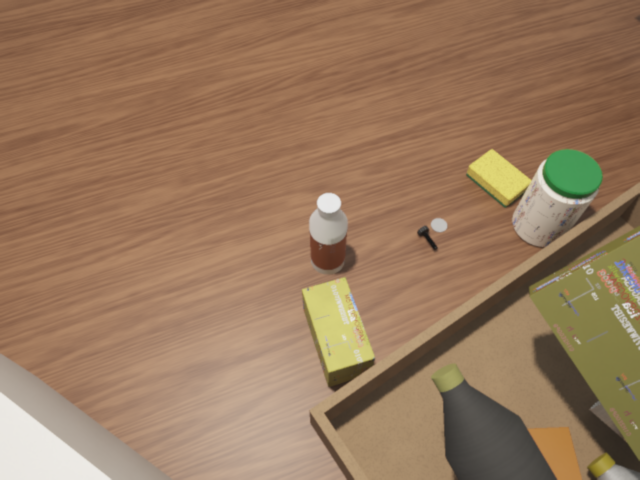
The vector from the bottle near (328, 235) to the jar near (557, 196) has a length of 12 inches.
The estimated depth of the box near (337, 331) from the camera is 28 inches.
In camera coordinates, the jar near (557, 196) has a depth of 30 inches.
